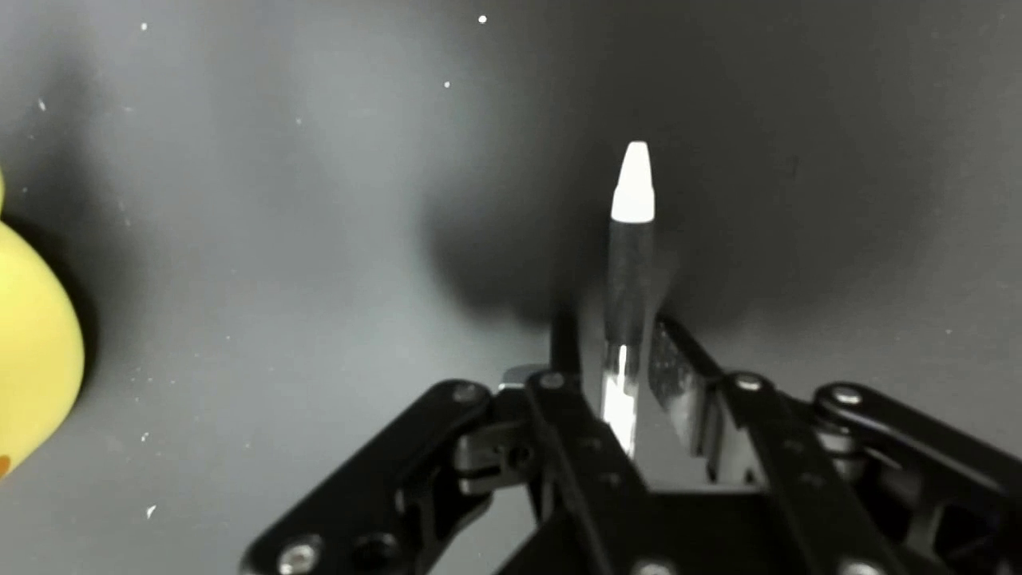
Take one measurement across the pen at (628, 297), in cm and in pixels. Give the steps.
Physical size ≈ 1.1 cm
Edge pixels: (606, 296), (646, 299)
Size in the image = sqrt((646 - 606)^2 + (299 - 296)^2) = 40 px
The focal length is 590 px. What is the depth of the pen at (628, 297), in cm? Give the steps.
Depth = focal length * physical size / size in the image = 590 * 1.1 / 40 = 16.2 cm
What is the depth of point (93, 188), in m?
0.15
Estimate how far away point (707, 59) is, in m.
0.15
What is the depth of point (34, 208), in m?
0.16
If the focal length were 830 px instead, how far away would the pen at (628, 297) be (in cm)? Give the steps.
Depth = focal length * physical size / size in the image = 830 * 1.1 / 40 = 22.8 cm
